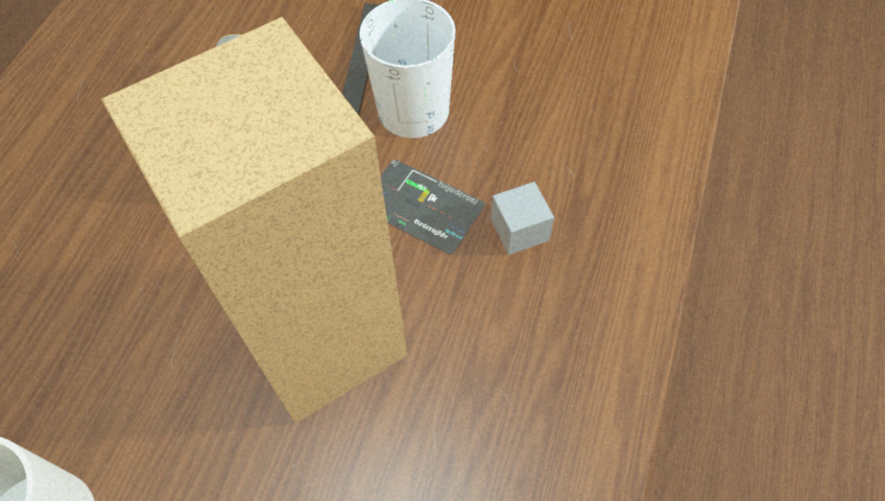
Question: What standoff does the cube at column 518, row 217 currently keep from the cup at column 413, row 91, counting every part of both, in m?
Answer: 0.094

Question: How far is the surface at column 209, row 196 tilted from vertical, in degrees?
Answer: 90

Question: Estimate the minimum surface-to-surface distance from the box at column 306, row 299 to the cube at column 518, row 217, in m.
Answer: 0.106

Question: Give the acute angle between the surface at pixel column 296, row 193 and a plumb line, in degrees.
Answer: 0

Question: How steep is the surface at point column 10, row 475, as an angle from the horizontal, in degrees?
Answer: 90

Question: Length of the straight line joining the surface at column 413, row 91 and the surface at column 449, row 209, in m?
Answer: 0.094

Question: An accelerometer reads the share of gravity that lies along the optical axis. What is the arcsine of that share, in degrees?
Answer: 60

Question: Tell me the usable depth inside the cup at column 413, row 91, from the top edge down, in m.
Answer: 0.081

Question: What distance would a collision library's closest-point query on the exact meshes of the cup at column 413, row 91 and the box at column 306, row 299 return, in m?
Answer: 0.123

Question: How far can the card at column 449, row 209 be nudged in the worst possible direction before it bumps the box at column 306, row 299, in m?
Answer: 0.048

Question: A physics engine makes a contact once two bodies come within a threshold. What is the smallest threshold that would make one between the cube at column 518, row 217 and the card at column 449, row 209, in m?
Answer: 0.010

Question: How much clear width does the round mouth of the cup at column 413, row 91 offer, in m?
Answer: 0.068

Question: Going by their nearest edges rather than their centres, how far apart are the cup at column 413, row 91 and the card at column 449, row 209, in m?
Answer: 0.024

